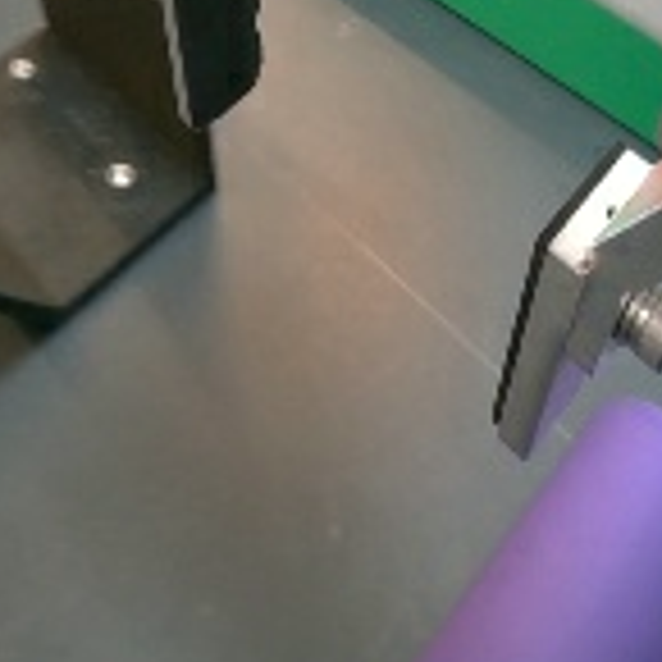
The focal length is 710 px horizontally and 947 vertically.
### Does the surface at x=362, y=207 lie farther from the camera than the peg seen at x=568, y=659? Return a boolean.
True

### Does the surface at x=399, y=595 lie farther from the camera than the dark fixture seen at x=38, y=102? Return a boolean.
False

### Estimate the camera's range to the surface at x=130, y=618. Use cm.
21.4 cm.

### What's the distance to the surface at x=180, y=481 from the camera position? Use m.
0.236 m.

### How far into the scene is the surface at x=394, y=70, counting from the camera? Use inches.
13.4 in.

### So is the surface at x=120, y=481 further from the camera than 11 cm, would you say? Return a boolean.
True

